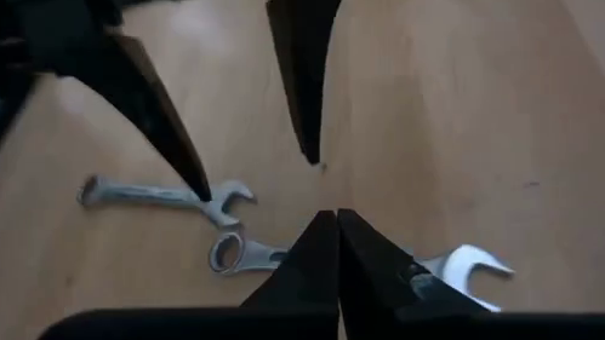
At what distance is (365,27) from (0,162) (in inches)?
13.56

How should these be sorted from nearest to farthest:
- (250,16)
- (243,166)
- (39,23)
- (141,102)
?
(39,23) → (141,102) → (243,166) → (250,16)

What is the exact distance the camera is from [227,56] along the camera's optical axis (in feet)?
1.05

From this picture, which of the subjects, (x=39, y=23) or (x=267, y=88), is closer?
(x=39, y=23)

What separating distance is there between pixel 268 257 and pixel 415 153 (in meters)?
0.10

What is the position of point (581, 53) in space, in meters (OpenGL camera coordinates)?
(0.150, 0.062, -0.208)

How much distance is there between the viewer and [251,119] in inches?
10.59

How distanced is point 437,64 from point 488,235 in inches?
4.42

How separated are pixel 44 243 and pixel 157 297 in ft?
0.39

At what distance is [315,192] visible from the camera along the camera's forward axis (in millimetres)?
219

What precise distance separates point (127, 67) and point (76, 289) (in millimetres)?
175

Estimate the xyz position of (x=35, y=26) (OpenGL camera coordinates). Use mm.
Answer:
(-82, 44, -117)

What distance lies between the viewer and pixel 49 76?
418 mm

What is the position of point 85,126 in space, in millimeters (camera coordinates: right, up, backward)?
(-189, 38, -337)

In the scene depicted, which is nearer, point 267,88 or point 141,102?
point 141,102

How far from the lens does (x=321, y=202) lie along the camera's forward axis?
21.4cm

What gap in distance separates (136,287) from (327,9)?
0.19 meters

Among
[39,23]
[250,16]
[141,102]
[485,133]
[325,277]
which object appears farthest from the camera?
[250,16]

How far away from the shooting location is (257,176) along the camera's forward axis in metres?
0.24

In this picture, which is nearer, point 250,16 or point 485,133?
point 485,133

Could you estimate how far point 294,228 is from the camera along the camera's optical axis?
0.696ft

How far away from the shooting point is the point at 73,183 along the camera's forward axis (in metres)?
0.30

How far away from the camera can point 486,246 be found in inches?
6.82
